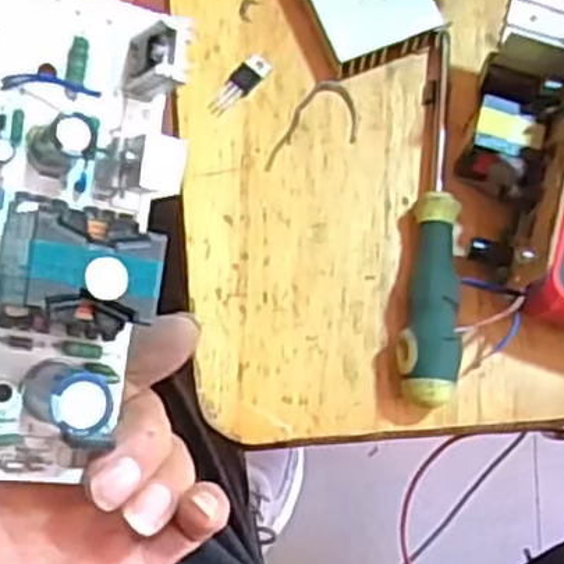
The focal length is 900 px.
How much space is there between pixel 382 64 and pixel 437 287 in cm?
10.4

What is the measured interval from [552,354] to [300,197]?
12.3 cm

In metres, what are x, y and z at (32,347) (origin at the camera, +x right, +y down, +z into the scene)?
(-0.075, 0.020, 0.277)

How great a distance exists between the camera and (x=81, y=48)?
279 millimetres

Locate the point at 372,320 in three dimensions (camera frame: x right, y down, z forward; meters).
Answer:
(0.037, 0.016, 0.366)

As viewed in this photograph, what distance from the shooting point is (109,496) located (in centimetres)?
27.5

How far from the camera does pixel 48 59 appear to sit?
278 mm

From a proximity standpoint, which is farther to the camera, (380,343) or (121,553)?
(380,343)

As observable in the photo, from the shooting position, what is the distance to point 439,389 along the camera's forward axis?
1.107 feet

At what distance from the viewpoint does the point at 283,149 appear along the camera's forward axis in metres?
0.38

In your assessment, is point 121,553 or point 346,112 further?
point 346,112

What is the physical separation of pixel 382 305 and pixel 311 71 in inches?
4.06

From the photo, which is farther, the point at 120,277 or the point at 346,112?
the point at 346,112

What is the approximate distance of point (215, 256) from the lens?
37.3 cm

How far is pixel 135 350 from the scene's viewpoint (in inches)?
11.44

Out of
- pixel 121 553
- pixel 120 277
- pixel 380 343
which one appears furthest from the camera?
pixel 380 343

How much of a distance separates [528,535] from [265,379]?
0.61 meters

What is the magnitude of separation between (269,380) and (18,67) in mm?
149

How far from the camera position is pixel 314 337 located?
0.36 meters

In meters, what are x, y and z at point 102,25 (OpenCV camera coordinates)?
(-0.053, -0.075, 0.285)

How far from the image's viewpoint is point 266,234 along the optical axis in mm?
374

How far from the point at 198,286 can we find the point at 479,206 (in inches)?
4.75

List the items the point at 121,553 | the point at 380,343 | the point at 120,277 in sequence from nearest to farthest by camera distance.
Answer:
the point at 120,277 < the point at 121,553 < the point at 380,343
